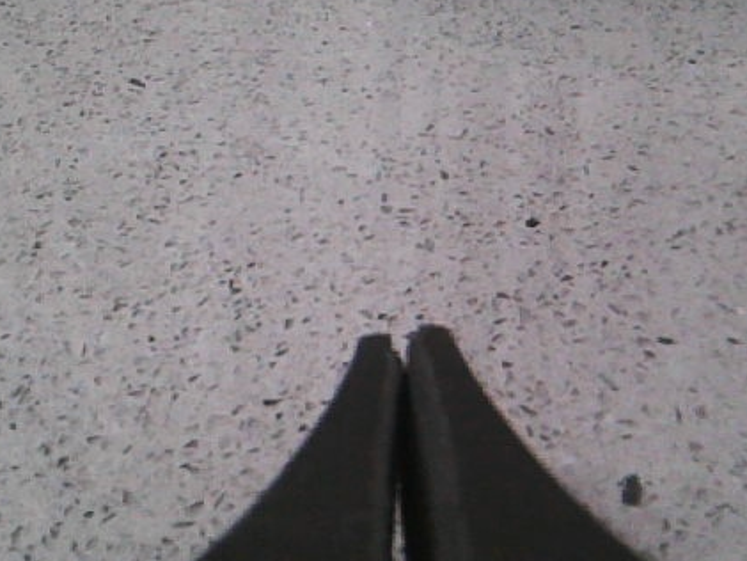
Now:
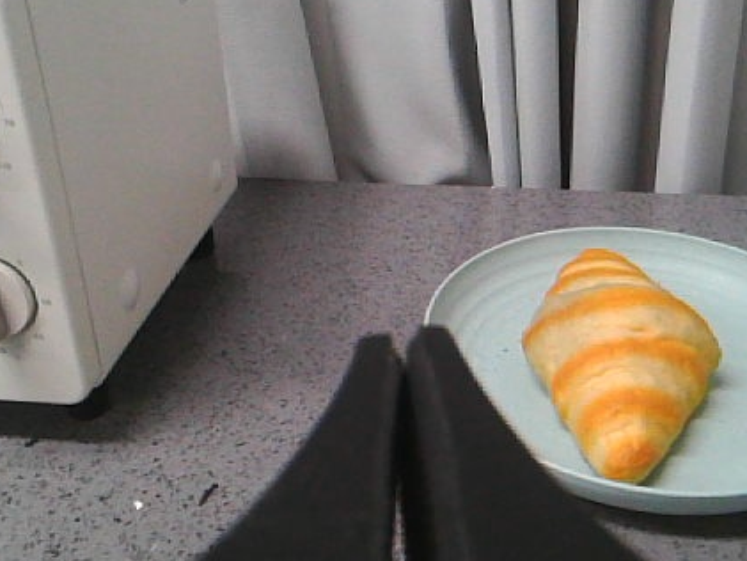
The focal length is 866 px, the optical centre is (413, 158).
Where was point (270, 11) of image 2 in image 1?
out of view
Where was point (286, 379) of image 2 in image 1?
out of view
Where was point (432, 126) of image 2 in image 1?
out of view
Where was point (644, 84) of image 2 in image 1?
out of view
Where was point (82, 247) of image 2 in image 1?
out of view
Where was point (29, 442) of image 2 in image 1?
out of view
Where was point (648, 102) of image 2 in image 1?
out of view
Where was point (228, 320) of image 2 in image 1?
out of view
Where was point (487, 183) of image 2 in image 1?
out of view
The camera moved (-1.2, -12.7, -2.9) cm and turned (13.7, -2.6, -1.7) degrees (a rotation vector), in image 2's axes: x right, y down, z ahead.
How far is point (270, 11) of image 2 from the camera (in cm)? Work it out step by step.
In image 1: out of view, so can't triangulate
Estimated depth ≈ 59.2 cm
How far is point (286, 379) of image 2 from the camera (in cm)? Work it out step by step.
In image 1: out of view, so can't triangulate
Estimated depth ≈ 42.8 cm
